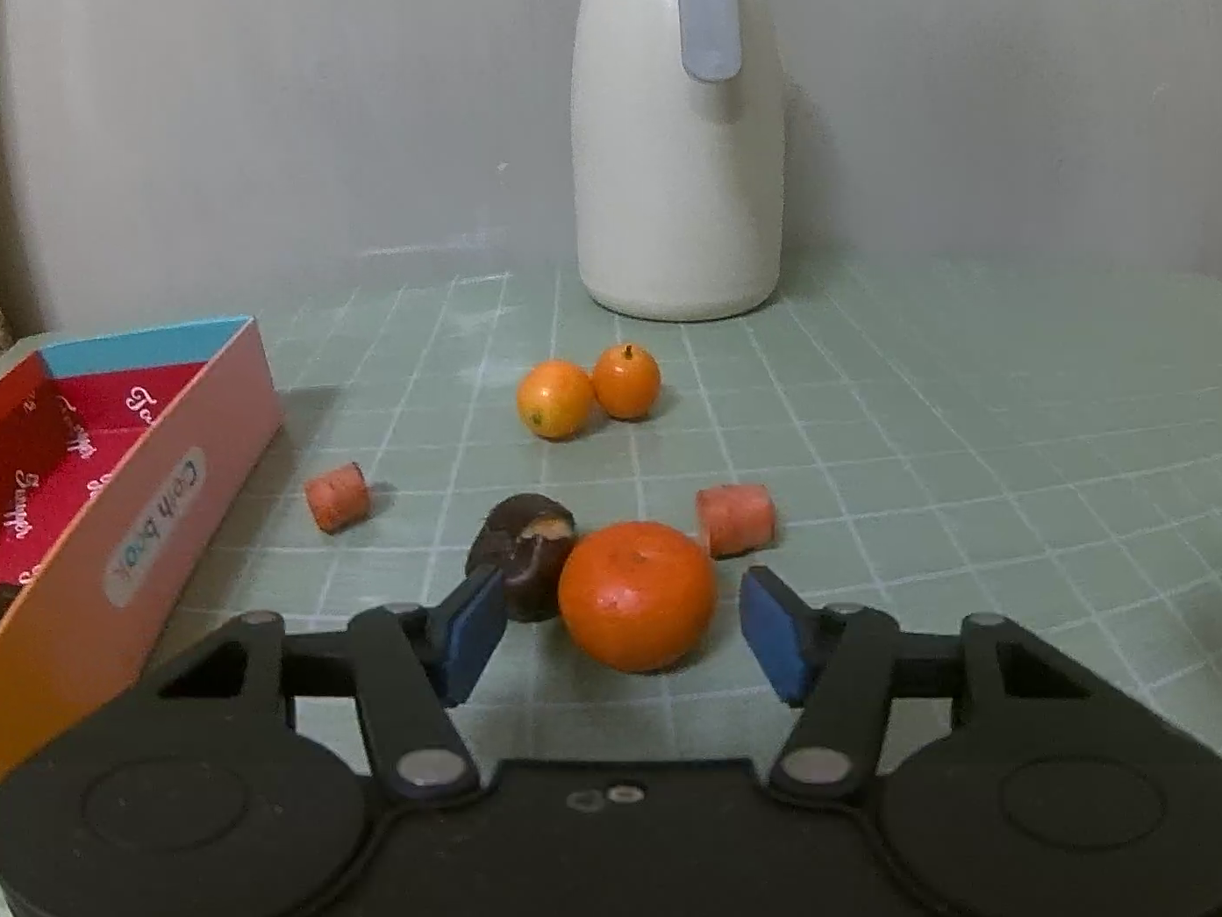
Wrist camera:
Between the colourful cardboard box @ 95,469 and the orange fruit @ 635,583, what's closest to the camera?
Options: the orange fruit | the colourful cardboard box
the orange fruit

how wide would u say the orange fruit @ 635,583 is
Options: 40 millimeters | 56 millimeters
40 millimeters

The orange fruit @ 635,583 is how far from the colourful cardboard box @ 95,469?
Options: 32 millimeters | 291 millimeters | 67 millimeters | 139 millimeters
291 millimeters

